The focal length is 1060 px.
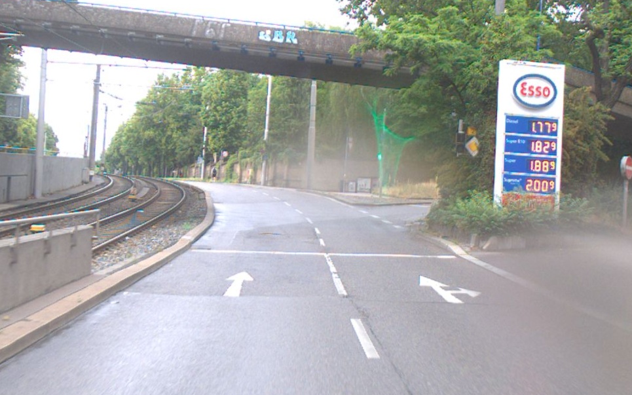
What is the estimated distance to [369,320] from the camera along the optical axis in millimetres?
12581

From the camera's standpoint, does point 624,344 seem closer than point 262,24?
Yes

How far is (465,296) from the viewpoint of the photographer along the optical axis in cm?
1599

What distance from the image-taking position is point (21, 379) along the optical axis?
8.23 meters

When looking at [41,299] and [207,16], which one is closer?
[41,299]

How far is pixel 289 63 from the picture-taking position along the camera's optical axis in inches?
1488

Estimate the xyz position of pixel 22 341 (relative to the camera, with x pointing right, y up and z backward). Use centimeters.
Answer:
(-264, -123, -942)

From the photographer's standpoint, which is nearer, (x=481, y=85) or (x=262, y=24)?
(x=481, y=85)

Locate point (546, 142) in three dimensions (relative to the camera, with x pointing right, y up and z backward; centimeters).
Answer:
(621, 141, -2879)

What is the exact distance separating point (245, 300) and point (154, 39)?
76.5ft

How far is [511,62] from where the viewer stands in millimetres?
28608

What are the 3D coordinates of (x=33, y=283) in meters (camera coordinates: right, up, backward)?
(-3.23, -0.93, -11.98)

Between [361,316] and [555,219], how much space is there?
16.2 meters

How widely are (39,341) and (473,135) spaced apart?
21.4m

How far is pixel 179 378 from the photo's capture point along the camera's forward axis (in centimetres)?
847

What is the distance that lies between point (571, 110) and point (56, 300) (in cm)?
2287

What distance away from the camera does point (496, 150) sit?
97.3 ft

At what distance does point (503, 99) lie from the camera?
93.7 ft

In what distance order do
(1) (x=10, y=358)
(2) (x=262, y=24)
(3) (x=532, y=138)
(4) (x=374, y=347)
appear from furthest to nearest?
(2) (x=262, y=24) > (3) (x=532, y=138) > (4) (x=374, y=347) > (1) (x=10, y=358)

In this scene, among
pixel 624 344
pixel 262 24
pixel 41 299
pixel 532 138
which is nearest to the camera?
pixel 624 344

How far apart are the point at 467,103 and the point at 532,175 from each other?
370 cm

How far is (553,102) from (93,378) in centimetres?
2251

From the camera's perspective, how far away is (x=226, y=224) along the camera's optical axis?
35.7m
